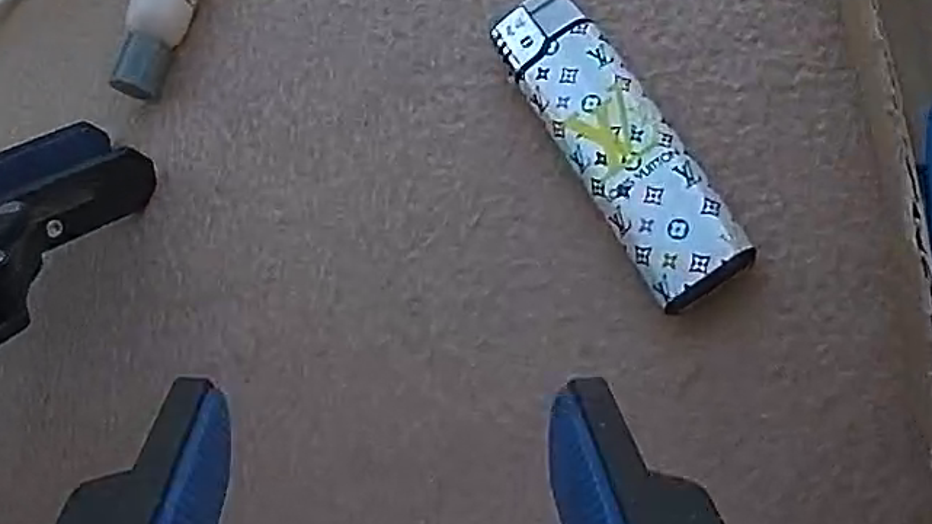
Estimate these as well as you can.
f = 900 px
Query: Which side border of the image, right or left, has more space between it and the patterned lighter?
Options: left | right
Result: left
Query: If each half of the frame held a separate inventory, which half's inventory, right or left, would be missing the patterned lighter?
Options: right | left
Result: left
